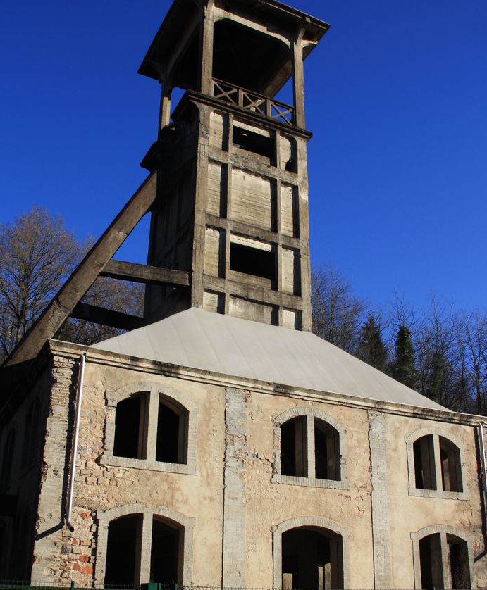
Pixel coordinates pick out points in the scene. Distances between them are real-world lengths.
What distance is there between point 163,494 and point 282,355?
5.63 meters

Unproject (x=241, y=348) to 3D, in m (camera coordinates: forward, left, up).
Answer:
(18.48, 0.05, -1.40)

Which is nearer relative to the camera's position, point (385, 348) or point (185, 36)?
point (185, 36)

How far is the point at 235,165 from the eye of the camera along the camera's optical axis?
22.5m

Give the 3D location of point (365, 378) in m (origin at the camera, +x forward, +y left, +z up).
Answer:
(19.23, -3.35, -2.29)

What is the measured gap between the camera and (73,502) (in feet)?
45.6

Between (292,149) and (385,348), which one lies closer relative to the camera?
(292,149)

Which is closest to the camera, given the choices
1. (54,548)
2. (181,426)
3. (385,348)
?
(54,548)

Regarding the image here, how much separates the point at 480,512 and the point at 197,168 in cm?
1275

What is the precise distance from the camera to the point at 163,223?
23836 millimetres

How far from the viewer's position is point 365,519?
16.7m

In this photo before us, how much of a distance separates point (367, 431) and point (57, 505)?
788cm

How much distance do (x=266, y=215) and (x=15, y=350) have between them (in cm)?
898

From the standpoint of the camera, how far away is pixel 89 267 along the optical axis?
19569 millimetres

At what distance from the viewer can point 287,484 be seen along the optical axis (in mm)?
16252

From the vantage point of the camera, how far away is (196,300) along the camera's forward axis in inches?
787

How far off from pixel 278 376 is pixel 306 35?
14223mm

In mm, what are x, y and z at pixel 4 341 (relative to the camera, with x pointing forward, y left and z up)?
(30543, 10296, -2022)

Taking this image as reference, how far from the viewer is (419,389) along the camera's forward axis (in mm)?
36396

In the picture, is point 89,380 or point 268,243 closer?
point 89,380

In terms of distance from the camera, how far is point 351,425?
57.9 feet

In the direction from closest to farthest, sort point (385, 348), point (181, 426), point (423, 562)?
point (181, 426) → point (423, 562) → point (385, 348)

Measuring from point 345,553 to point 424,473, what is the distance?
362cm
